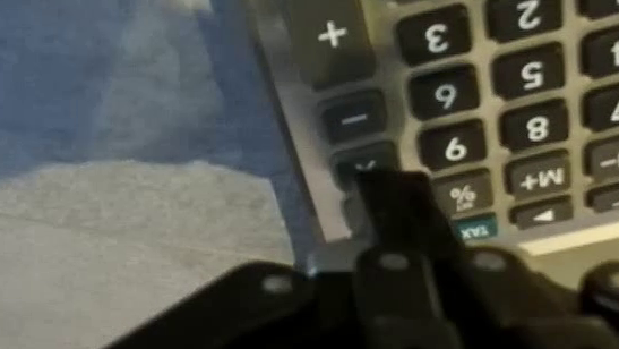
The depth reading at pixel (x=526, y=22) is 15.8 cm.
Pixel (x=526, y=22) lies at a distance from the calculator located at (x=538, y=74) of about 1.3 cm.
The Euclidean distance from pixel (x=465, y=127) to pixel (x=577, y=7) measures 3.2 cm.
